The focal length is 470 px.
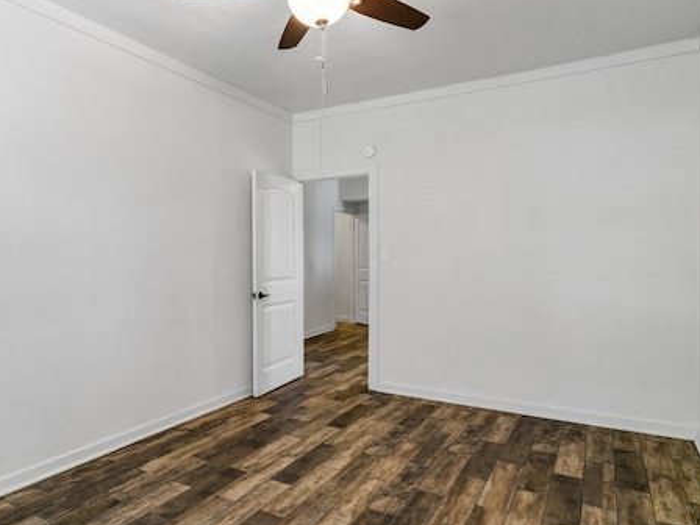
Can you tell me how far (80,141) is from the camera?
8.98ft

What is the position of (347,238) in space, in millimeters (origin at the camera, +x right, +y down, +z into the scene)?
(-70, -445, 8648)

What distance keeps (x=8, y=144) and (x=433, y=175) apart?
3.14 metres

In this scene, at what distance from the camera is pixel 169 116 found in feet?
11.0

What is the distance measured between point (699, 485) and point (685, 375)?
89 centimetres

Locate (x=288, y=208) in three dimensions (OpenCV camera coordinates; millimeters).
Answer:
(-621, -532, 4594)

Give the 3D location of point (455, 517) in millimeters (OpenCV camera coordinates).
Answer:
(503, 1239, 2322)

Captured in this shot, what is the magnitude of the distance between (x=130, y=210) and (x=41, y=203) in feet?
1.94

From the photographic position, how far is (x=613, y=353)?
3595mm

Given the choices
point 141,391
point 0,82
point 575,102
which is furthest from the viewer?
point 575,102

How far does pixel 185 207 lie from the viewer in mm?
3496

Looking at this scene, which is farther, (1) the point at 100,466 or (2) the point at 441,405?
(2) the point at 441,405

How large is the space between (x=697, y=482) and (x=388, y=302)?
2401 mm

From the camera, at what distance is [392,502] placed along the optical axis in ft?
7.98

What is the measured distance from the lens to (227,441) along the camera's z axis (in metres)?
3.13

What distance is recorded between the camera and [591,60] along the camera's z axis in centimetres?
363

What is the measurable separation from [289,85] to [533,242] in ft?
7.80

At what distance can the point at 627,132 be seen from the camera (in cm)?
356

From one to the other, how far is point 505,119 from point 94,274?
3.30 meters

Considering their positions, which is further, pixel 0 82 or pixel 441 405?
pixel 441 405

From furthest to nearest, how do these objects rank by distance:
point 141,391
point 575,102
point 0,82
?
point 575,102 > point 141,391 > point 0,82

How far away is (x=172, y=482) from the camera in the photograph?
2561 millimetres

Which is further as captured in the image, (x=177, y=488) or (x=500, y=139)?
(x=500, y=139)
